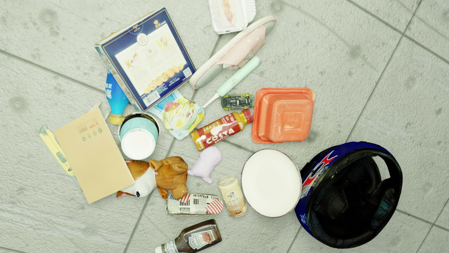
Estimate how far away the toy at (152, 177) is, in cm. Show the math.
Edge pixels: (117, 191), (187, 192)
Actual size ≈ 18.3 cm
Size in the image = √((187 − 117)² + (192 − 191)²) = 70 px
Focal length ≈ 320 px
Depth = focal length × actual size ÷ size in the image = 320 × 18.3 ÷ 70 = 83.7 cm
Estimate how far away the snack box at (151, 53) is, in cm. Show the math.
Edge pixels: (128, 25), (170, 93)
Actual size ≈ 19.0 cm
Size in the image = √((170 − 128)² + (93 − 25)²) = 80 px
Depth = focal length × actual size ÷ size in the image = 320 × 19.0 ÷ 80 = 76.0 cm
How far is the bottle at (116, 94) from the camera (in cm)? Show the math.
Edge pixels: (109, 71), (118, 124)
Actual size ≈ 13.3 cm
Size in the image = √((118 − 109)² + (124 − 71)²) = 54 px
Depth = focal length × actual size ÷ size in the image = 320 × 13.3 ÷ 54 = 78.8 cm
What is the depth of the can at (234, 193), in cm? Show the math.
Edge pixels: (225, 175), (240, 216)
Actual size ≈ 12.6 cm
Size in the image = √((240 − 225)² + (216 − 175)²) = 44 px
Depth = focal length × actual size ÷ size in the image = 320 × 12.6 ÷ 44 = 91.6 cm
